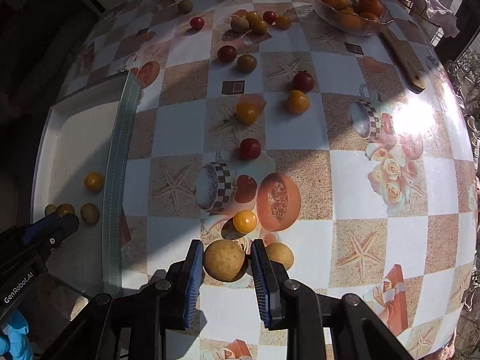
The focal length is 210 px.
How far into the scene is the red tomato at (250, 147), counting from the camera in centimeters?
18.1
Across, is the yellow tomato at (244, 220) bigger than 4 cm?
No
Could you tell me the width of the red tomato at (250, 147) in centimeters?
1.9
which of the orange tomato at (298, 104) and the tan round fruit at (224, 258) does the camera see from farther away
orange tomato
